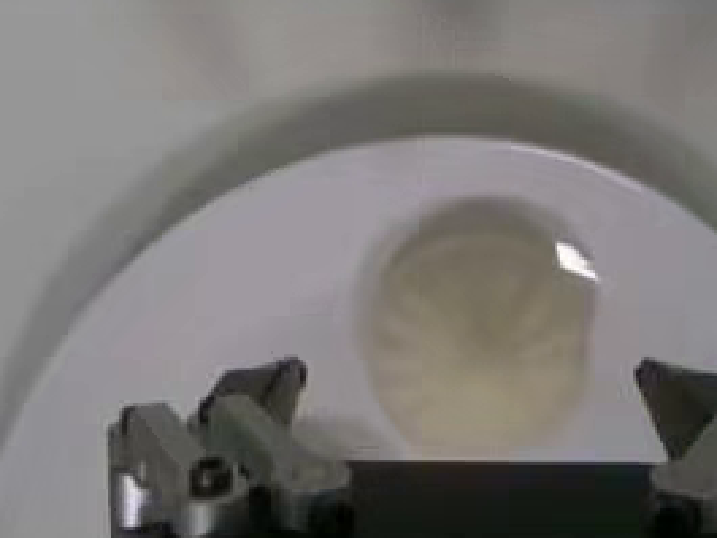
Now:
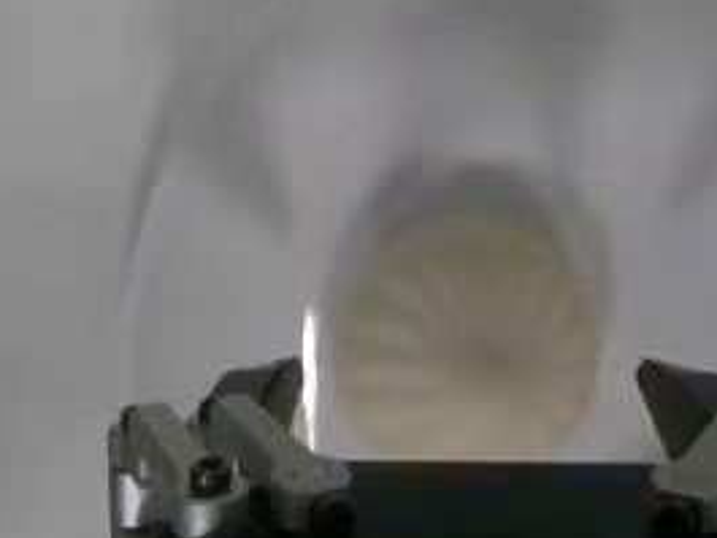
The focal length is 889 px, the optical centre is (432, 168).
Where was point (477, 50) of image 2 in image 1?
[274, 316]
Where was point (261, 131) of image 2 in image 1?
[81, 413]
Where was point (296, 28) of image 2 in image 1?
[105, 321]
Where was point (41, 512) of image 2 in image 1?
out of view
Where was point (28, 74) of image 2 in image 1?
out of view
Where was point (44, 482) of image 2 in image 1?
out of view
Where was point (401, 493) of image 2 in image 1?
on the gripper
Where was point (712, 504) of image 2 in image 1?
on the gripper
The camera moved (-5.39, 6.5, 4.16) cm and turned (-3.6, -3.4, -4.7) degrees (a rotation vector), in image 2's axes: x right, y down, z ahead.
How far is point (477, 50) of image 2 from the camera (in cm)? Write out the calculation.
In image 1: (274, 316)
Lens distortion: small
With the camera's turn undone = (274, 316) rotated by (3.6, 3.4, 4.7) degrees = (320, 247)
Disparity in y = 247 − 50 = 197 px
Pixels from centre = 247 − 168 = 79 px
Depth = (focal length × move down − pixels from centre × move ahead) / disparity = (889 × 6.5 − 79 × 4.16) / 197 = (5778.5 − 328.64) / 197 = 5449.86 / 197 = 27.7 cm
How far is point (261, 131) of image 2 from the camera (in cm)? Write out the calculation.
In image 1: (81, 413)
Lens distortion: small
With the camera's turn undone = (81, 413) rotated by (3.6, 3.4, 4.7) degrees = (129, 323)
Disparity in y = 323 − 131 = 192 px
Pixels from centre = 323 − 168 = 155 px
Depth = (focal length × move down − pixels from centre × move ahead) / disparity = (889 × 6.5 − 155 × 4.16) / 192 = (5778.5 − 644.8) / 192 = 5133.7 / 192 = 26.7 cm
